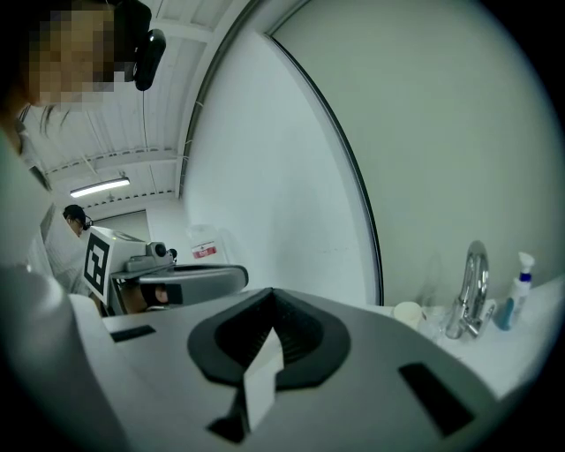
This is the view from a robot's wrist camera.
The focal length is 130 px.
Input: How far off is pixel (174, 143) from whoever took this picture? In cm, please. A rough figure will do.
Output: 158 centimetres.
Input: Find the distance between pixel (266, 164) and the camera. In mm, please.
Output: Roughly 552 millimetres.
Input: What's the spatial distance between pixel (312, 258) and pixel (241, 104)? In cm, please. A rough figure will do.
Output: 90 centimetres
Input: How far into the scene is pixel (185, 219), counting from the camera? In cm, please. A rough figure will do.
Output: The depth is 302 centimetres.
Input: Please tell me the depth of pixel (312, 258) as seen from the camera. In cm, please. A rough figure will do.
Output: It's about 47 centimetres away.
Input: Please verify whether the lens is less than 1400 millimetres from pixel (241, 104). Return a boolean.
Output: true
